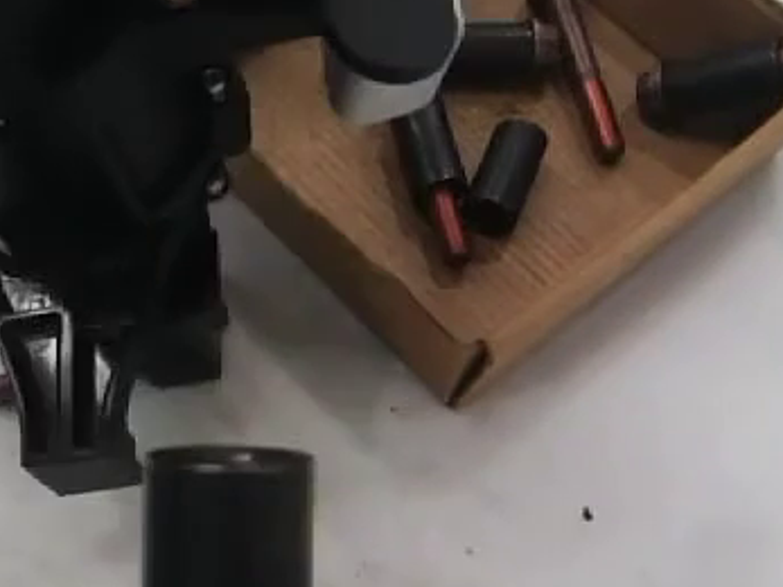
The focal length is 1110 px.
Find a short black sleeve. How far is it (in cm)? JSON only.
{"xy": [504, 172], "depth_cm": 33.5}
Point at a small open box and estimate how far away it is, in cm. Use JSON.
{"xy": [465, 364], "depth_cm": 29.7}
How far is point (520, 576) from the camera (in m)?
0.299
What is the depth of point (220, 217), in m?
0.348
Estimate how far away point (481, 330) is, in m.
0.329
